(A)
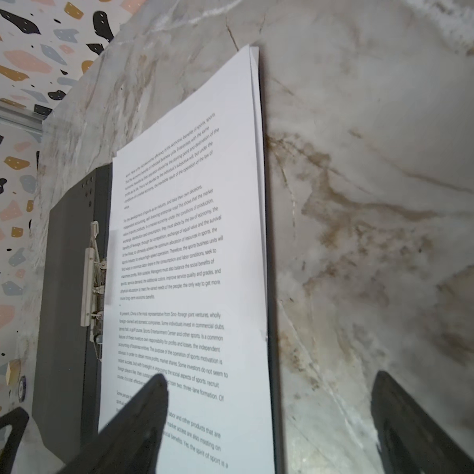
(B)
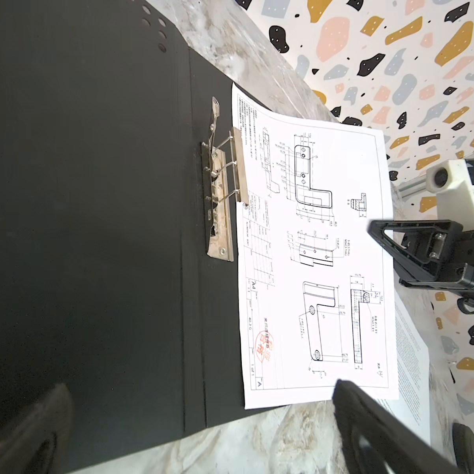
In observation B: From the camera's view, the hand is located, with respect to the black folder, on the right.
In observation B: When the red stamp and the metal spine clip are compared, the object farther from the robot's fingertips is the metal spine clip.
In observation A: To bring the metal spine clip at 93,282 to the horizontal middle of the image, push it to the right.
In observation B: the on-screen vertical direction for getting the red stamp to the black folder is up
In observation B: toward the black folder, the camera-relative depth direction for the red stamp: closer
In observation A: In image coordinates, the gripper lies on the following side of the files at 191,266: right.
